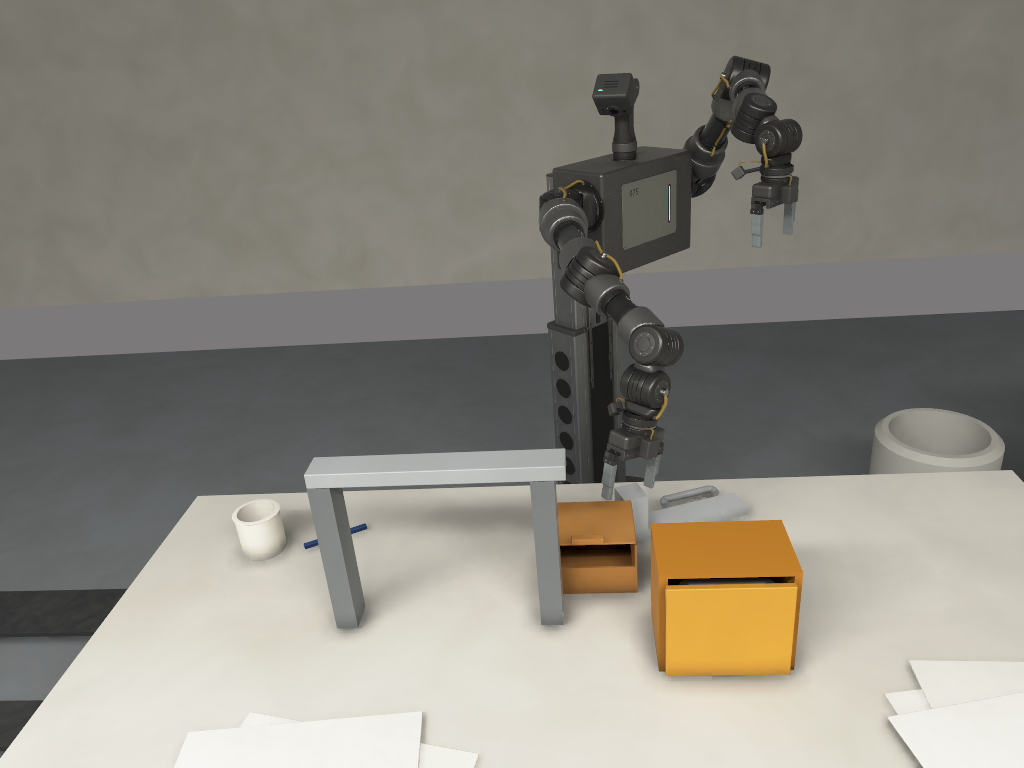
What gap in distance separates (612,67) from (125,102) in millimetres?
3237

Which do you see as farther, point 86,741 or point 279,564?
point 279,564

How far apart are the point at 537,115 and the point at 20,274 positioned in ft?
13.09

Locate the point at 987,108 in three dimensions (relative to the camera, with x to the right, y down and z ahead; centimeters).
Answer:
(298.9, -173.2, 505.7)

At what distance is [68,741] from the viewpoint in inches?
51.47

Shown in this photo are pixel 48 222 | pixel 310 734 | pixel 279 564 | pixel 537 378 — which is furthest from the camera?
pixel 48 222

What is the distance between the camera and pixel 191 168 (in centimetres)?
554.3

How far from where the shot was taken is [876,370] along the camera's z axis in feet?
13.04

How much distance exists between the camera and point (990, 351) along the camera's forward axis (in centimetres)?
406.9

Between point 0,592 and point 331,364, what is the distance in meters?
2.08

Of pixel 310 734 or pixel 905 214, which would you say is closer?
pixel 310 734

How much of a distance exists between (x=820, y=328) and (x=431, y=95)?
9.317 feet

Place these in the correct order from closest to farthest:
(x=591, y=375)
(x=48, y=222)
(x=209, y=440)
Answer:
(x=591, y=375)
(x=209, y=440)
(x=48, y=222)

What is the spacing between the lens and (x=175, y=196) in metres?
5.63

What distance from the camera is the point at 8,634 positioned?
265.5 centimetres

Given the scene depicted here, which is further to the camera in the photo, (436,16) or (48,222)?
(48,222)

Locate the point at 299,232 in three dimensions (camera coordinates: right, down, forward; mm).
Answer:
(-1503, -1072, 5689)

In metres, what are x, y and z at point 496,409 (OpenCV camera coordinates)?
(-0.075, 0.124, 3.913)

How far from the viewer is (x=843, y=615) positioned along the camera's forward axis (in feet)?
4.69

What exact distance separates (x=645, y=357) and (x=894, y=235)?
4705 mm

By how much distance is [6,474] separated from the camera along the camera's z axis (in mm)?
3704

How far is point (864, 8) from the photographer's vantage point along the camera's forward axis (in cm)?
486.3

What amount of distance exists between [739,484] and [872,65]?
422.3cm
